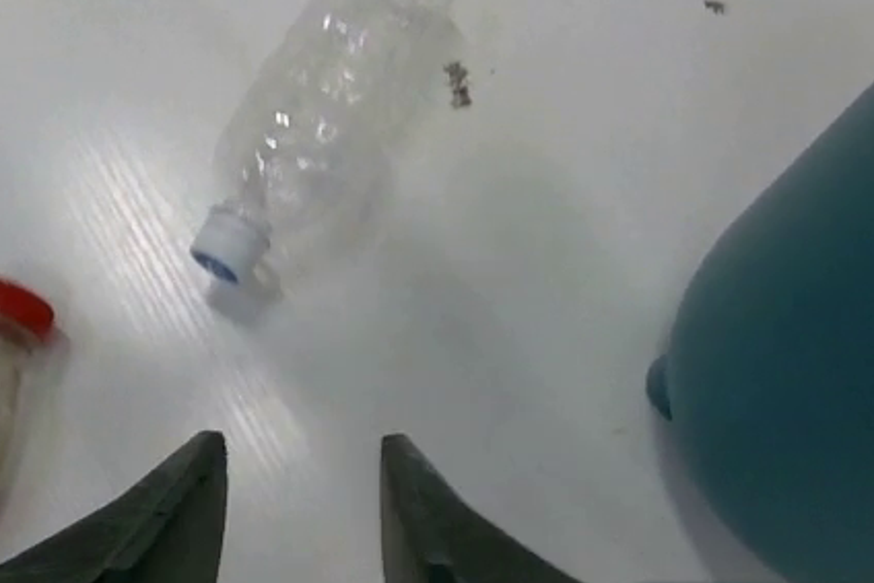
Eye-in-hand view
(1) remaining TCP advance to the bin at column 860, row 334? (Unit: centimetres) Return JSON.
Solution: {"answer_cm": 7.1}
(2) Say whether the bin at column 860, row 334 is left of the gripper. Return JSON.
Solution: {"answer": false}
